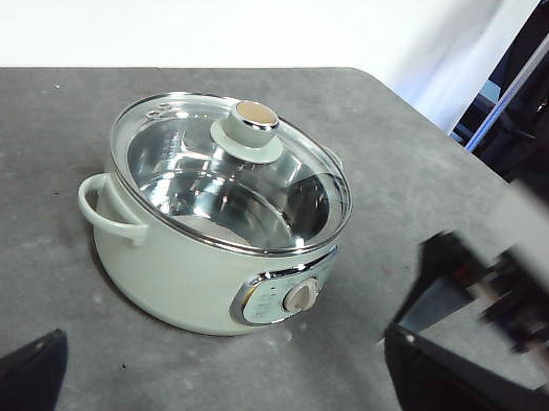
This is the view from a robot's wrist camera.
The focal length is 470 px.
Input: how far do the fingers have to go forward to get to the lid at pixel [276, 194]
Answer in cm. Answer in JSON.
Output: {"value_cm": 42.6}
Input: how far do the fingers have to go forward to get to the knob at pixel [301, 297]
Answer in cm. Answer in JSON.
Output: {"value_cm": 26.9}
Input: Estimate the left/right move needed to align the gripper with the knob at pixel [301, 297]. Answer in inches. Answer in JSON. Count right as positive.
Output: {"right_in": 2.6}
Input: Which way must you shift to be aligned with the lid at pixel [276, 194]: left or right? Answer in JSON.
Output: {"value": "right"}
